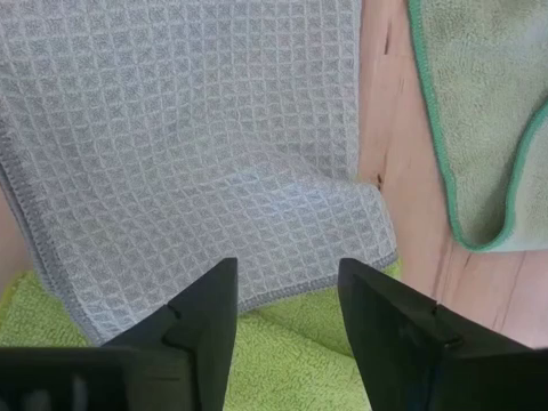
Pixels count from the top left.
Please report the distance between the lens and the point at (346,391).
21.0 centimeters.
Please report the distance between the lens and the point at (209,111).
16.9 centimeters.
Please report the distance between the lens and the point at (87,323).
15.5 centimeters.
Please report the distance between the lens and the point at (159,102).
15.8 centimeters.
